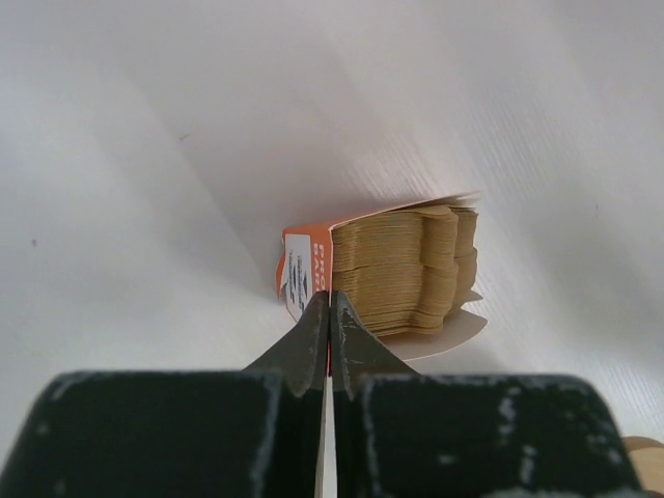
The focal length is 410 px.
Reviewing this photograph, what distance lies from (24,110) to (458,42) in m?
0.272

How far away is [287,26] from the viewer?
0.251 meters

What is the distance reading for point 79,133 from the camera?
0.231 metres

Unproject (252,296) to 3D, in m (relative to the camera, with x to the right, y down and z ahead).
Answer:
(-0.055, 0.029, 0.267)

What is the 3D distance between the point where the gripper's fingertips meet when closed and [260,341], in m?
0.139

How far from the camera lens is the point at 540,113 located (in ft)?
0.990

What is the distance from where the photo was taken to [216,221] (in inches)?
10.06

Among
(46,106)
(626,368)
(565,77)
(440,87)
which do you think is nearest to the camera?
(46,106)

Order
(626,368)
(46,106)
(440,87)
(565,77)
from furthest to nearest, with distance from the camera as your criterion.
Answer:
(626,368) > (565,77) > (440,87) > (46,106)

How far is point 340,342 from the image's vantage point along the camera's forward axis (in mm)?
95

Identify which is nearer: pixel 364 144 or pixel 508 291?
pixel 364 144

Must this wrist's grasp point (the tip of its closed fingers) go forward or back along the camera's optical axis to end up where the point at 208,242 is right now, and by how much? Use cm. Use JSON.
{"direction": "forward", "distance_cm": 10.6}

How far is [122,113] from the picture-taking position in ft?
0.770

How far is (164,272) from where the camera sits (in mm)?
252

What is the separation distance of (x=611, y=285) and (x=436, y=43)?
0.247 metres

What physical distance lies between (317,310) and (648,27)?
371 millimetres

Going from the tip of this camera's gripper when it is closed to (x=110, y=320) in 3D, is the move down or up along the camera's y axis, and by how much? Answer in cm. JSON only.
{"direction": "down", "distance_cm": 2.4}

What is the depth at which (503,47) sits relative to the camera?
288mm

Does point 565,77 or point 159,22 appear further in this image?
point 565,77

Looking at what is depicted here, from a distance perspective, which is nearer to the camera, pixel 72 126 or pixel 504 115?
pixel 72 126

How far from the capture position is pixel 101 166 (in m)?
0.236

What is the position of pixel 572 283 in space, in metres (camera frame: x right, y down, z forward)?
(0.194, 0.026, 0.330)

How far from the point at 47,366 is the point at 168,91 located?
0.593ft

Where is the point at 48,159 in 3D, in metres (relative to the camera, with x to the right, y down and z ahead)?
(-0.164, -0.053, 0.229)

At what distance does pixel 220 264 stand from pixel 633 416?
0.387m

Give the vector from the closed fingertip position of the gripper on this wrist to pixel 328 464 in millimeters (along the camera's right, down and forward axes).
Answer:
(0, 32, -56)

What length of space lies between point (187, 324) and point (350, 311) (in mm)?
174
